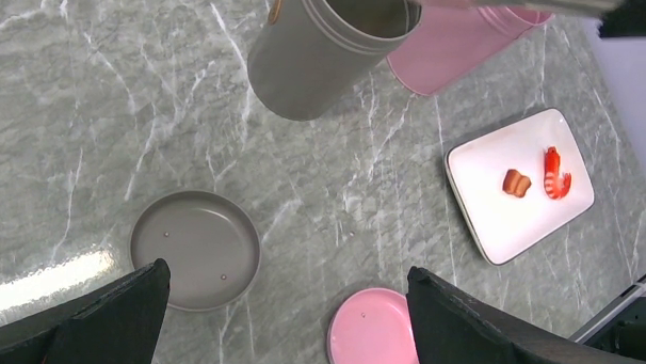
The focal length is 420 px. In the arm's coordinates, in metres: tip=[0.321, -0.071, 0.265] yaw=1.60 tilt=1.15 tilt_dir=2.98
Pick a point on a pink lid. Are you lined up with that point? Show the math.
Pink lid: pixel (372, 350)
Spot straight below the gripper: (188, 301)
Error right in the picture ≈ 0.189 m
Error up in the picture ≈ -0.045 m
Picture right, in the arm's axes = (cos(yaw), sin(yaw)) = (cos(1.60), sin(1.60)) = (-0.029, 1.000)
Picture up, in the arm's axes = (-sin(yaw), cos(yaw)) = (-1.000, -0.029)
Move = error right * picture right + error up * picture up = 0.189 * (-0.029, 1.000) + (-0.045) * (-1.000, -0.029) = (0.040, 0.190) m
Target = tip + move = (0.321, -0.071) + (0.040, 0.190) = (0.361, 0.119) m
Length of the move = sqrt(0.040^2 + 0.190^2) = 0.194 m
Lined up (within 0.02 m)? 0.194 >= 0.02, so no
